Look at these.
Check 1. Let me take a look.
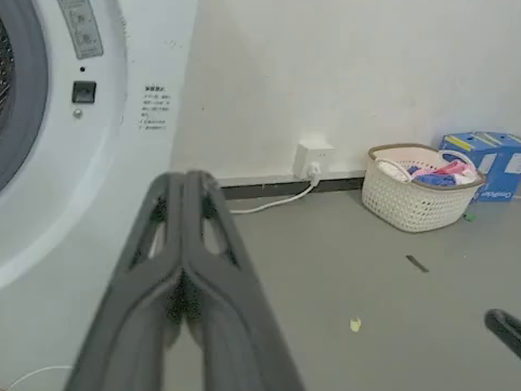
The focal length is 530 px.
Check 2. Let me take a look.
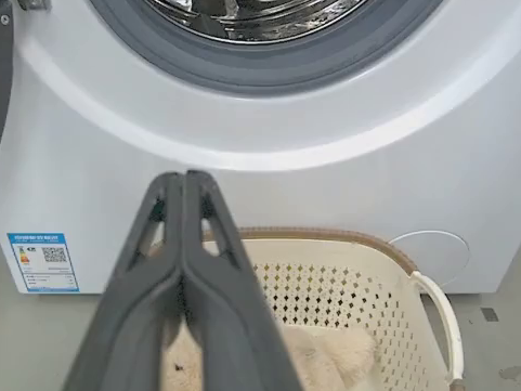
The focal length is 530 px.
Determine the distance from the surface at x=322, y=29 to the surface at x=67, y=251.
Approx. 38 cm.

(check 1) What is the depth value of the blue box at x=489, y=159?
Approx. 159 cm.

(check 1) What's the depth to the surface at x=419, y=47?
Approx. 142 cm.

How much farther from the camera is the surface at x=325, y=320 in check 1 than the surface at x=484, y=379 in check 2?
40 cm.

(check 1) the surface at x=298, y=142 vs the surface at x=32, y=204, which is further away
The surface at x=298, y=142.

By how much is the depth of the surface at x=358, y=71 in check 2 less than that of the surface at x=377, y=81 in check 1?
91 cm.

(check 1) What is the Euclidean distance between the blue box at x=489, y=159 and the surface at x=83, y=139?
Approx. 137 cm.

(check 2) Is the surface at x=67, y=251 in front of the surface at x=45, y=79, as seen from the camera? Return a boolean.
False

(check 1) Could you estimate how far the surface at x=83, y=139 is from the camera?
Approx. 51 cm.

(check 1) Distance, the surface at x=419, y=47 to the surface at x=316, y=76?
Approx. 31 cm.

